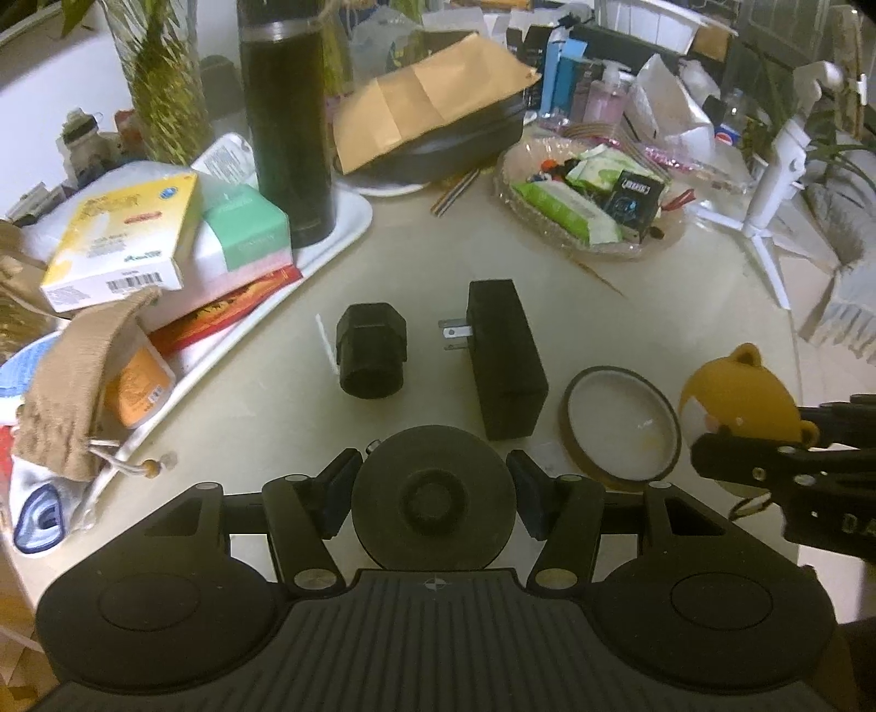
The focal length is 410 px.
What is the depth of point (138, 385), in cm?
19.8
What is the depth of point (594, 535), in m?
0.069
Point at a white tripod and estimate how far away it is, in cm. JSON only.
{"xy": [767, 208], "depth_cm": 34.9}
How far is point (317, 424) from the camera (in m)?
0.243
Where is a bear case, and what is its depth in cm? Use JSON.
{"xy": [737, 400], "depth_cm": 13.2}
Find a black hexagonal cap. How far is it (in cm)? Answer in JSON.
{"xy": [373, 351], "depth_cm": 23.2}
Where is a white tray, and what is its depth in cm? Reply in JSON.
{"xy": [351, 225], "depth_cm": 34.7}
